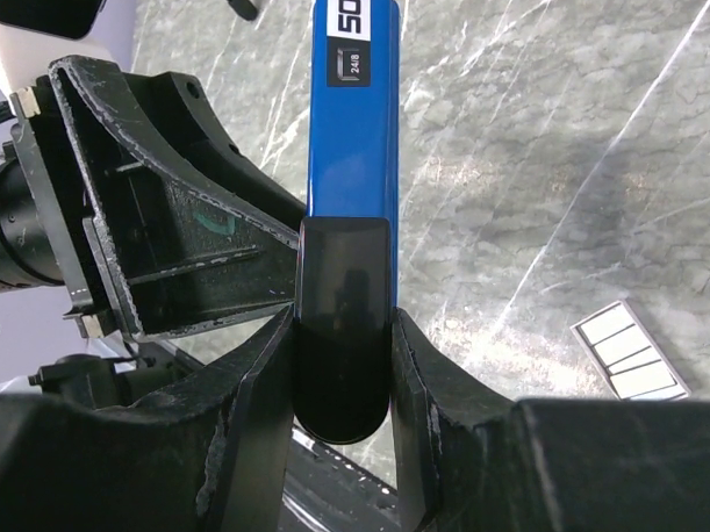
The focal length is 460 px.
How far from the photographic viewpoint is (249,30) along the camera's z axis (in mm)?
470

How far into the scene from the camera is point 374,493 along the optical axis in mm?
351

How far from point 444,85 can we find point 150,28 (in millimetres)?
506

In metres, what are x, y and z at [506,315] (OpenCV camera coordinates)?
(0.094, 0.031, 0.285)

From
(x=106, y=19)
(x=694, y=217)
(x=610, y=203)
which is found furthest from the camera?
(x=106, y=19)

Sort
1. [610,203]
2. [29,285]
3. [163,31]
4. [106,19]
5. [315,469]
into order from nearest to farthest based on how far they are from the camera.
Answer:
[29,285] → [610,203] → [315,469] → [163,31] → [106,19]

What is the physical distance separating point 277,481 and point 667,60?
265 mm

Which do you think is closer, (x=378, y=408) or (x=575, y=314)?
(x=378, y=408)

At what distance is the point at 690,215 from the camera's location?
0.22 metres

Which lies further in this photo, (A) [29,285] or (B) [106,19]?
(B) [106,19]

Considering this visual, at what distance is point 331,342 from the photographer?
12.6 cm

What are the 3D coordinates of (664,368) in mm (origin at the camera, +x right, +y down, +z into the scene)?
(151, 50, 220)

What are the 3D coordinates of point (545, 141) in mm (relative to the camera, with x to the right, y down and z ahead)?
(114, -74, 269)

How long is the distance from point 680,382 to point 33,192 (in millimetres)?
287

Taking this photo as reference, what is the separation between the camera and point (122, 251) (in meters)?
0.16

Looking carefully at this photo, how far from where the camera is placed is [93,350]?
2.374ft

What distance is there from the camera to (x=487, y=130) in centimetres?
29.4

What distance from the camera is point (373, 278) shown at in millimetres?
127

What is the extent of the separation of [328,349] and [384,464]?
256 millimetres

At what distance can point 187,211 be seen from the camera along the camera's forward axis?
16.3cm

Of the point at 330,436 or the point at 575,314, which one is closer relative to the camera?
the point at 330,436

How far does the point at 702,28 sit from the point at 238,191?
23.7 centimetres

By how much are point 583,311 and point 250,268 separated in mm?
190
